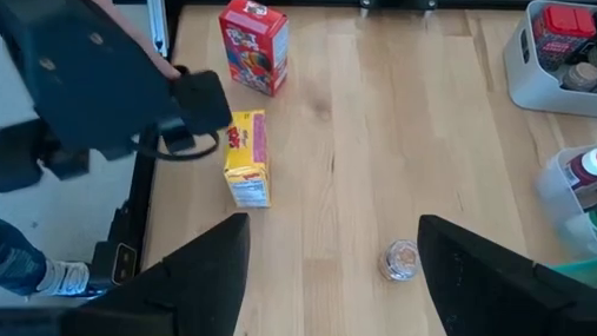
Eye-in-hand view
distance from the point at (335, 172) to the point at (445, 215)? (in inches) 6.0
Is the point at (420, 104) less than 9.8 inches from the camera? No.
In the actual world, the point at (420, 104) is how far from the point at (191, 210)? (in inches) 13.9
camera to the point at (335, 172) distance pls
(in inches) 20.1
Quick one: depth of the point at (522, 92)? (in inches) 21.2
Estimate the true distance between the point at (522, 92) and the point at (508, 114). (in inches) 1.4
